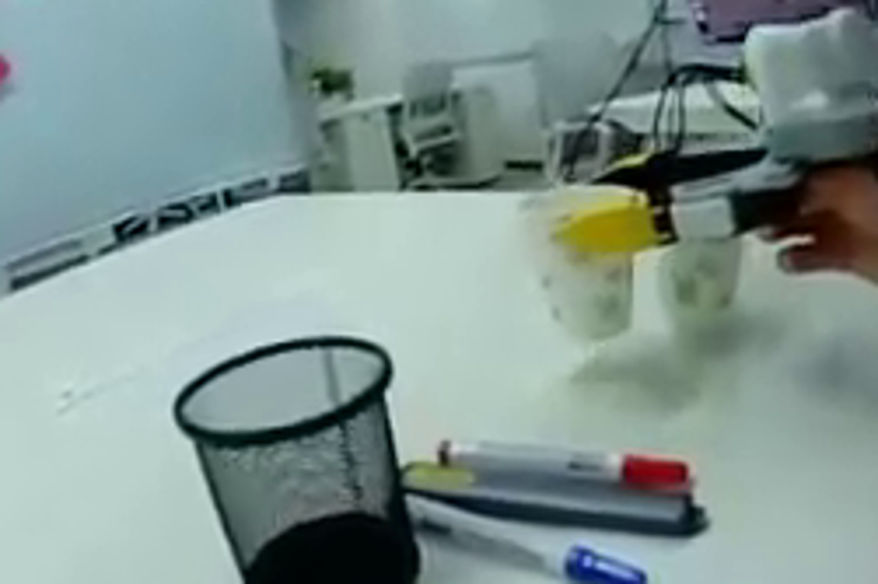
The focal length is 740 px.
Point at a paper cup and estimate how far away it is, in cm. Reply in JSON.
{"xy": [585, 285], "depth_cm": 42.6}
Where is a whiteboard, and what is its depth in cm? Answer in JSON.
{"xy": [85, 89], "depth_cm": 125.5}
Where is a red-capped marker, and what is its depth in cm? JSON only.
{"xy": [473, 456], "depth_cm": 38.1}
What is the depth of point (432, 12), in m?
5.371
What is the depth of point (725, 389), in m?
0.426
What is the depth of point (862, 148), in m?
0.314
